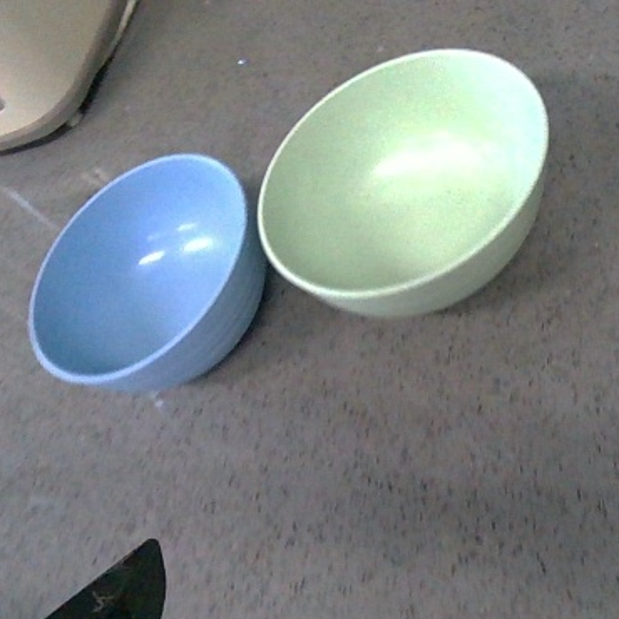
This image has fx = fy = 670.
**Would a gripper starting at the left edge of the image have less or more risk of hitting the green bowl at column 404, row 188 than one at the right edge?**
less

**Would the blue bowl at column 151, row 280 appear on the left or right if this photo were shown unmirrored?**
left

